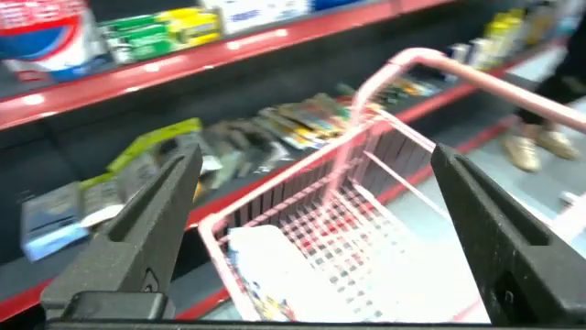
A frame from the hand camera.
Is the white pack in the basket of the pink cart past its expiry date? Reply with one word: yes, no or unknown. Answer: Unknown
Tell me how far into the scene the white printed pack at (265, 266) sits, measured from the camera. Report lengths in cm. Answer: About 50.5cm.
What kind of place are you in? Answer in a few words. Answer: A store aisle with shelves
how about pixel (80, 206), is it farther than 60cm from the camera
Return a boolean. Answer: True
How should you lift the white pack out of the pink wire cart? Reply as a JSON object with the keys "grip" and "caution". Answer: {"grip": "gentle but secure, with a finger on either side of the pack", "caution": "lift it clear of the wire sides before moving away"}
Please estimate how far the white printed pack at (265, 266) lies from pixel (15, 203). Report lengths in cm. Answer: About 81.2cm.
